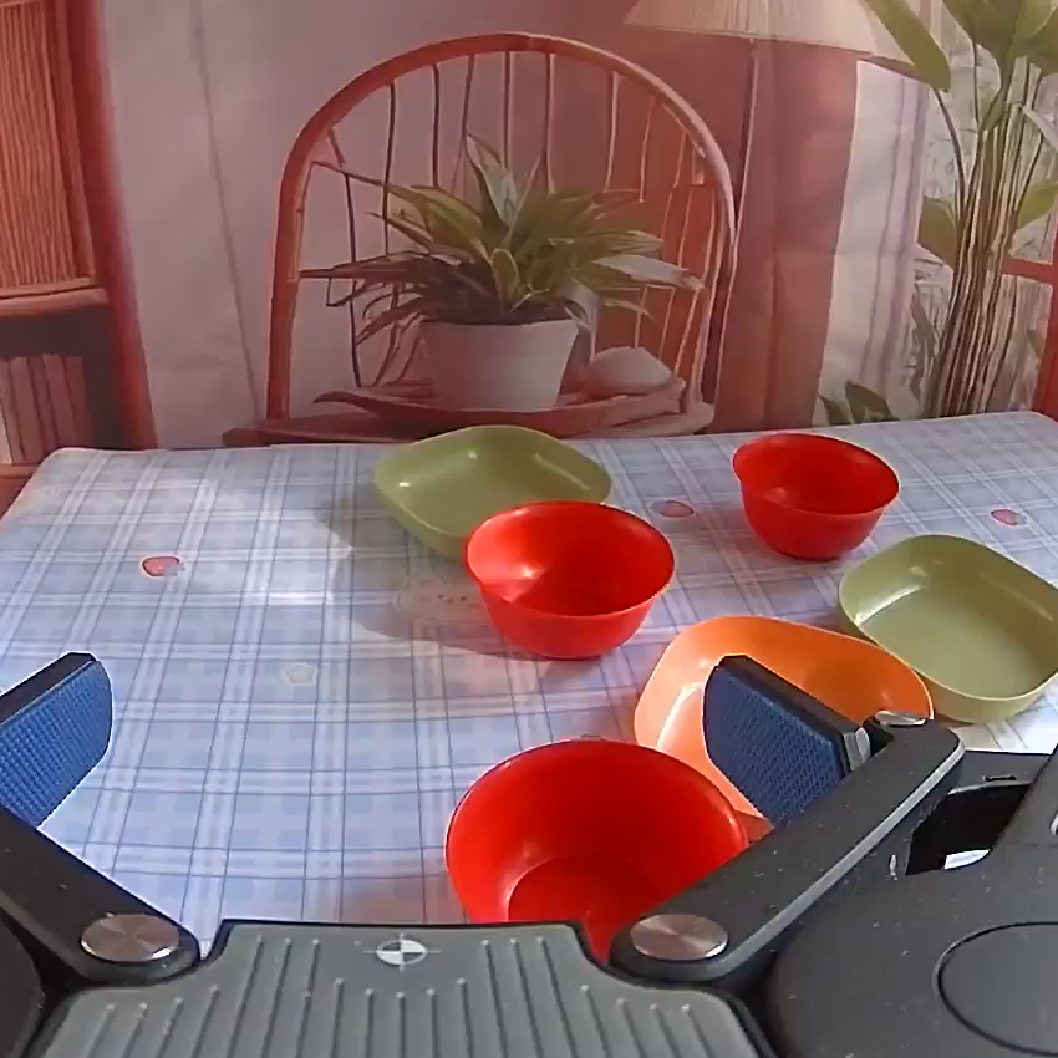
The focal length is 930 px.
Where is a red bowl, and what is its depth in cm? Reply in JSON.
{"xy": [569, 575], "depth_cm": 55.6}
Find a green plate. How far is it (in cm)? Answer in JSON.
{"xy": [983, 631], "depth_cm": 48.7}
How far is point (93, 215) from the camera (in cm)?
75.9
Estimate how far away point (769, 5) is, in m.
0.701
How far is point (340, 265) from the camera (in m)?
0.798
